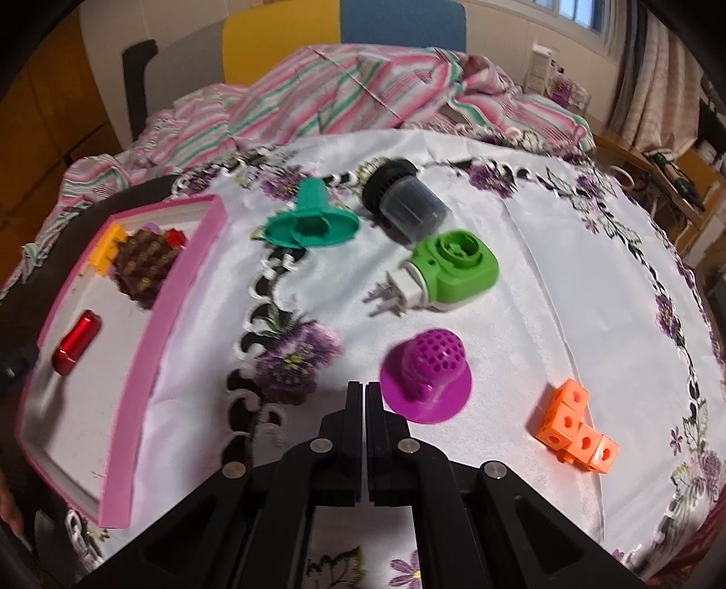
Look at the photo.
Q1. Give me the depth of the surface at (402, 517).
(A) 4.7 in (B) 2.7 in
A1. A

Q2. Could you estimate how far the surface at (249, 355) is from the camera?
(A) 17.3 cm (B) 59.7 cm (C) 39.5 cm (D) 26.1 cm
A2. A

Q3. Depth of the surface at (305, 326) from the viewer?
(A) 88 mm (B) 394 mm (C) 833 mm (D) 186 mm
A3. D

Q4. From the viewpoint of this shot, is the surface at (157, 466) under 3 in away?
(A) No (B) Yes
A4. A

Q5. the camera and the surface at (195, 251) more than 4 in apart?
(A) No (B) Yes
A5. B

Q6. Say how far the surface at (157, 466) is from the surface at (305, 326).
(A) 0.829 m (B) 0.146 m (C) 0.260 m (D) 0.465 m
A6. B

